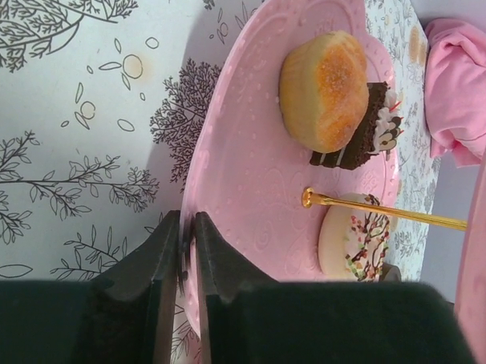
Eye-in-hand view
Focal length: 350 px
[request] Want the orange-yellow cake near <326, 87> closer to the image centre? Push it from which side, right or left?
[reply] Right
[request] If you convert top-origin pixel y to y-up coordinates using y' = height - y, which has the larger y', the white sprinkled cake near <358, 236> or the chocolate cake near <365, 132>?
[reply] The chocolate cake
